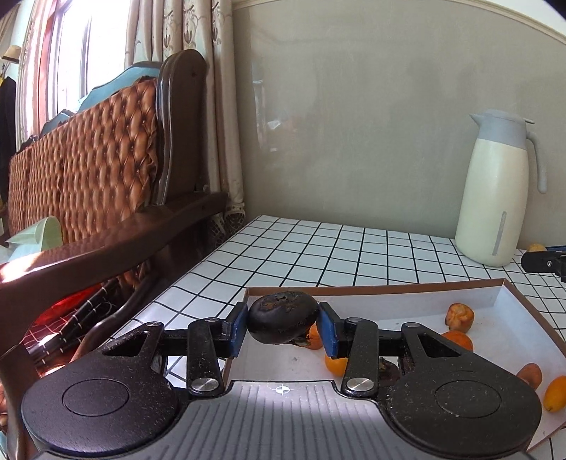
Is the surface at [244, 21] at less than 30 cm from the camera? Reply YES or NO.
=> NO
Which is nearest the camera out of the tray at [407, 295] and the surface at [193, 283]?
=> The tray at [407, 295]
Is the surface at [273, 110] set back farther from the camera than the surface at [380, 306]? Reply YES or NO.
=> YES
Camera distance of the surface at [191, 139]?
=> 51.0 cm
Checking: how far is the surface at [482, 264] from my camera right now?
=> 37.7 cm
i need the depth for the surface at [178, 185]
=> 49.8 cm
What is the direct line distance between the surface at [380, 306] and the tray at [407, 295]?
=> 3.3 cm
